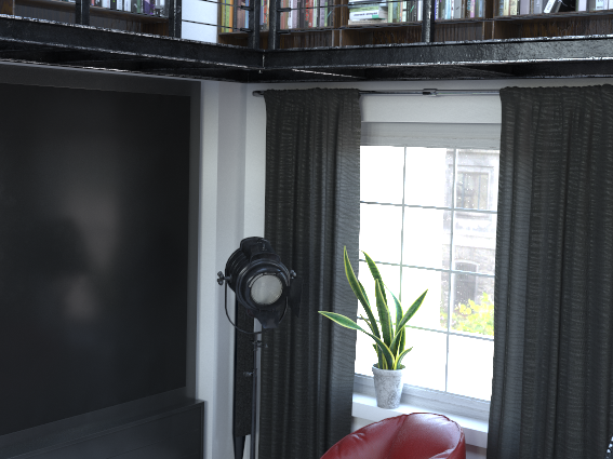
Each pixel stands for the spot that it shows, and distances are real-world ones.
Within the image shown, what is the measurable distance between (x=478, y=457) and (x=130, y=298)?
2.11 meters

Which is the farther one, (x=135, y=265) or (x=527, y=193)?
(x=135, y=265)

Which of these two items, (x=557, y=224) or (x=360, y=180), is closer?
(x=557, y=224)

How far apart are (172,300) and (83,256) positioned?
739mm

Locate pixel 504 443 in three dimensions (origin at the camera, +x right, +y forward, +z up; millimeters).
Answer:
(992, 4822, -1073)

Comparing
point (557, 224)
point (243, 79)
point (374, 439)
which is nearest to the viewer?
point (557, 224)

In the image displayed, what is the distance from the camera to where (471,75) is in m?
4.90

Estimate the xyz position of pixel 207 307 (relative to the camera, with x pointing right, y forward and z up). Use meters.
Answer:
(-0.61, 5.88, -0.48)

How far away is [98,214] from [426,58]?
2.11 metres

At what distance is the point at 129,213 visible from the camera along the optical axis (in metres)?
5.39

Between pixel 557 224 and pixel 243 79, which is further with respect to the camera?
pixel 243 79

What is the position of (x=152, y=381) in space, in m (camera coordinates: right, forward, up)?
(-0.90, 5.64, -0.89)

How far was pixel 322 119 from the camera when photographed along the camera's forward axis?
545 centimetres

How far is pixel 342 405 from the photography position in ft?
18.0

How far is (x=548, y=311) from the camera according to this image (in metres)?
4.70

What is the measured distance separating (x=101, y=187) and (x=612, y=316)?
2.73 metres

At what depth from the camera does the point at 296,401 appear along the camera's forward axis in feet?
18.5

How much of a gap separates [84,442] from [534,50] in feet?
10.3

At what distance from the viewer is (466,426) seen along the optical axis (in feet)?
16.7

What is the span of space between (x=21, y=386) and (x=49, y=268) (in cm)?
61

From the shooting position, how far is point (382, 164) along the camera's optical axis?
551 cm

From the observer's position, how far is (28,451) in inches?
192

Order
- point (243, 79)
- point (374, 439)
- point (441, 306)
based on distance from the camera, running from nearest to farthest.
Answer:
1. point (374, 439)
2. point (441, 306)
3. point (243, 79)
